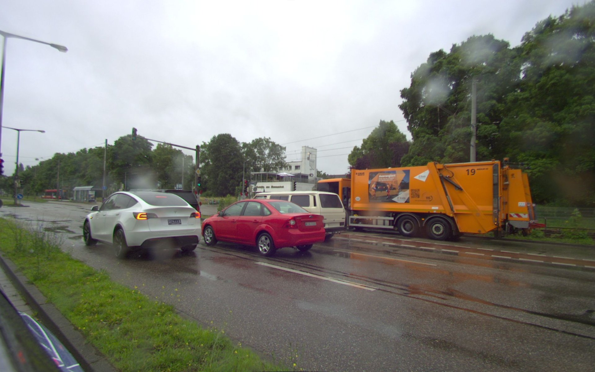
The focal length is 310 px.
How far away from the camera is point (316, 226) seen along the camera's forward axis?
812 centimetres

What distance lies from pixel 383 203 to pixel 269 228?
28.5 feet

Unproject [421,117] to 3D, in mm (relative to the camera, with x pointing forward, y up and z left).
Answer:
(29948, 6344, -12457)

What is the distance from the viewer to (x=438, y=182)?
43.6 feet

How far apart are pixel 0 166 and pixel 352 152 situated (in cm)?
5481

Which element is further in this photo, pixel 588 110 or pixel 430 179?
pixel 588 110

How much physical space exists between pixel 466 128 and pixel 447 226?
1574 cm

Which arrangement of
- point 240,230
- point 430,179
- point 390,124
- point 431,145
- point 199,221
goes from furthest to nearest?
point 390,124 → point 431,145 → point 430,179 → point 240,230 → point 199,221

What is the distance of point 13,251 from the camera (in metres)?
6.88

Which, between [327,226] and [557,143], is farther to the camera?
[557,143]

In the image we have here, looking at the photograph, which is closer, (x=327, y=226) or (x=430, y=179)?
(x=327, y=226)

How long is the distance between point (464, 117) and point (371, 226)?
1658cm

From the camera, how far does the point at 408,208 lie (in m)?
14.2

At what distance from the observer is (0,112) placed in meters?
16.3

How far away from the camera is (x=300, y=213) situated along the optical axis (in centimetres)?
773

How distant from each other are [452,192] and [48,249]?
45.3ft

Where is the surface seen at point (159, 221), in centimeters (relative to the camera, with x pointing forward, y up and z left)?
(688, -79, 297)

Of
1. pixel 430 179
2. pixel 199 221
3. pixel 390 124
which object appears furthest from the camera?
pixel 390 124

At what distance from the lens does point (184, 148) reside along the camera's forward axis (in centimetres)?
2422

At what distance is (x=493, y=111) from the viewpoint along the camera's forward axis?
25392 millimetres

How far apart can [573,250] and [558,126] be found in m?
13.0

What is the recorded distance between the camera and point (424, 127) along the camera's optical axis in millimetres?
30335

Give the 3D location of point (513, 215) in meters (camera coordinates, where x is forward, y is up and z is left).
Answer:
(13.03, -1.24, -9.30)
